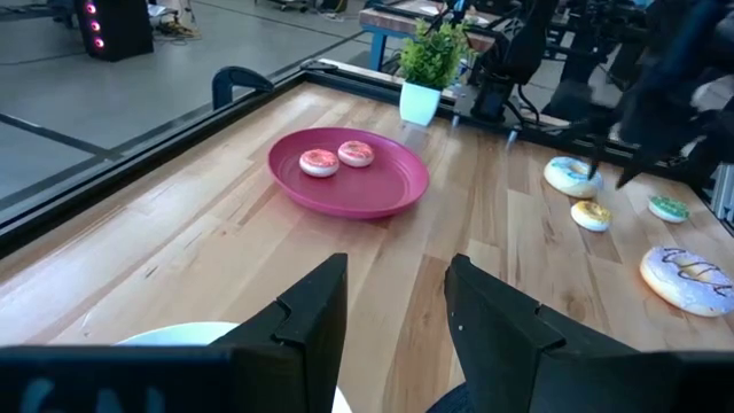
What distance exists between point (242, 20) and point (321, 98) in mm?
5314

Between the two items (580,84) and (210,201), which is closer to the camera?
(210,201)

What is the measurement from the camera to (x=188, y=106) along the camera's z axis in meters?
2.708

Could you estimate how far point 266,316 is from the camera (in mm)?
68

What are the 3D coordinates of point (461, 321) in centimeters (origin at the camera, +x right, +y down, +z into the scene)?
(2.3, 2.8, 9.2)

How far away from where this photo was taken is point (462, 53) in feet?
2.019

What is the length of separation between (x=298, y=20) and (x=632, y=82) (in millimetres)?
5867

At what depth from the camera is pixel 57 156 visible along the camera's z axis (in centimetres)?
196.0

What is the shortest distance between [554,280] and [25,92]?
3.400 metres

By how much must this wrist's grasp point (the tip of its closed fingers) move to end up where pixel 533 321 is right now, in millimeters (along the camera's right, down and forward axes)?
(20, 1, -42)

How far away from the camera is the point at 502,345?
0.234 feet

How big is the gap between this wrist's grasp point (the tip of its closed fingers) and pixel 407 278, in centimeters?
24.9

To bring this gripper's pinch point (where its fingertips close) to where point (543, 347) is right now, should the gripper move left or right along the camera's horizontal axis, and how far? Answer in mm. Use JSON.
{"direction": "right", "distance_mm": 18}

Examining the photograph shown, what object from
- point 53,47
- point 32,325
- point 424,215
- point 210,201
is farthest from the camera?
point 53,47

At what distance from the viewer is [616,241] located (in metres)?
0.464

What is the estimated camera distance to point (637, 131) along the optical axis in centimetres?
37.0

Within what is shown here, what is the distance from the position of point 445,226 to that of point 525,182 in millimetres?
200

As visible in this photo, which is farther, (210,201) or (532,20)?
(532,20)

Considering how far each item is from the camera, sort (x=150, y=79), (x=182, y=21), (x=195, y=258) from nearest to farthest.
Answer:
1. (x=195, y=258)
2. (x=150, y=79)
3. (x=182, y=21)

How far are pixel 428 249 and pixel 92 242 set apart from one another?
0.315 m

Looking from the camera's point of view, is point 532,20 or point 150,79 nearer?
point 532,20

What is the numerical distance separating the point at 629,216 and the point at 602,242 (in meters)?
0.109

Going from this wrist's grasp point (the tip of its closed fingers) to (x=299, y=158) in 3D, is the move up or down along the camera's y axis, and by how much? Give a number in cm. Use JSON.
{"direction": "up", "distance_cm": 8.4}

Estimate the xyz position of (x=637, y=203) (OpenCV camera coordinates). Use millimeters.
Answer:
(407, -10, 561)

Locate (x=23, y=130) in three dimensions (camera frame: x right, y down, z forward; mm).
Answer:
(-1997, -461, 2117)

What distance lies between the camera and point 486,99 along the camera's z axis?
0.676m

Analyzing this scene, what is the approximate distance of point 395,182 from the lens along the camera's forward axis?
48.4 centimetres
